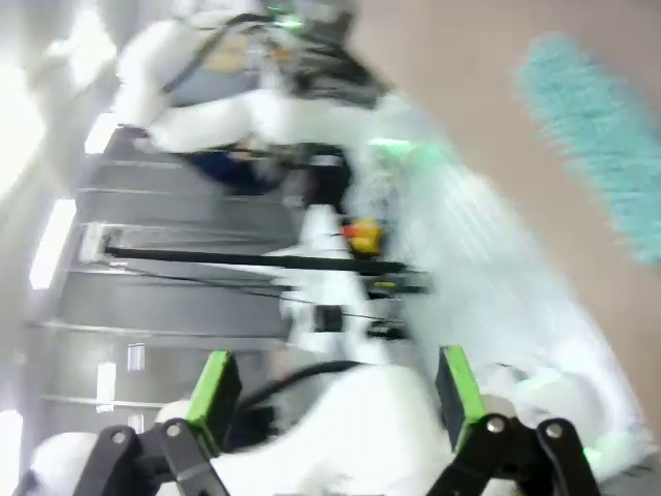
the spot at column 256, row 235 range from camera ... 4.422 m
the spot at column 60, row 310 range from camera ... 2.919 m
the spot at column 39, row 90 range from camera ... 2.188 m
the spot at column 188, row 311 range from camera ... 3.563 m
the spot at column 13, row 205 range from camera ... 2.166 m
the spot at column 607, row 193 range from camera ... 0.329 m
